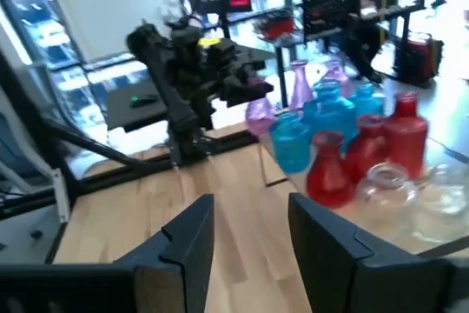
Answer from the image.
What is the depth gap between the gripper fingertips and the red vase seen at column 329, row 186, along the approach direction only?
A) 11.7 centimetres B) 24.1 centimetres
B

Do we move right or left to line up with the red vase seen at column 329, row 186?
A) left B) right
B

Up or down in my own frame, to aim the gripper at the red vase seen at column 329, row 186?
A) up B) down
B

